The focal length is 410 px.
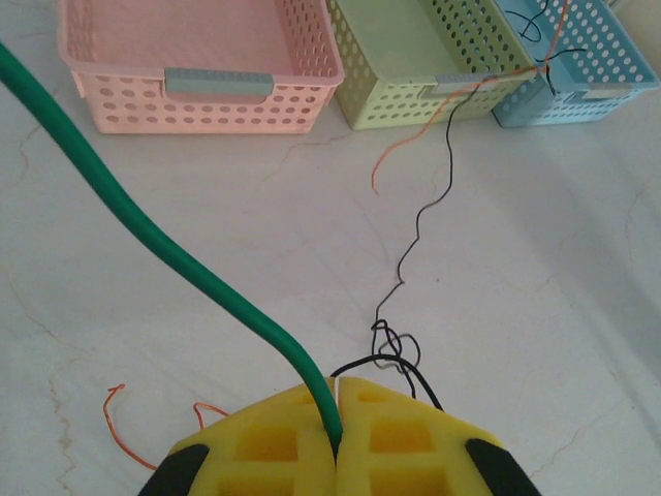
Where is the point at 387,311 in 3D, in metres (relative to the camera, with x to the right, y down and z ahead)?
(0.050, 0.056, 0.358)

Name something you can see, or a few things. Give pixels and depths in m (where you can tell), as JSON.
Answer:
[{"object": "green plastic-coated cable", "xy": [155, 233]}, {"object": "pale marbled bench", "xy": [186, 331], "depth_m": 0.301}, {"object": "yellow-green perforated plastic basket", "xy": [403, 102], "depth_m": 0.403}, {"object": "kinked black wire", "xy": [418, 233]}]

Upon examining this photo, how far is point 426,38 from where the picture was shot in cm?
53.3

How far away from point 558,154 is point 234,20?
1.405 ft

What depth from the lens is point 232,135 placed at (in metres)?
0.383

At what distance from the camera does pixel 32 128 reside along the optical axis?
32.7 centimetres

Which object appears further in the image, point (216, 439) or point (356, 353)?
point (356, 353)

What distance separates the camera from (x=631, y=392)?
0.403 metres

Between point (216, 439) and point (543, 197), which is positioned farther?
point (543, 197)

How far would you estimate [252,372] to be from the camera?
303 mm

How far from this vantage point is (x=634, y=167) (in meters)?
0.566

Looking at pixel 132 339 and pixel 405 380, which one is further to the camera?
pixel 405 380

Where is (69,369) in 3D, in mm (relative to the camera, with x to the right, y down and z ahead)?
(-175, 81, 268)

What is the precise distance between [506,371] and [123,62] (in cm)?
45.5

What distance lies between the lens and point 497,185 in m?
0.466

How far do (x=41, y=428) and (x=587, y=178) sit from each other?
0.615 metres

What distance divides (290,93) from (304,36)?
10.9 cm

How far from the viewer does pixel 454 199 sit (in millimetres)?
436
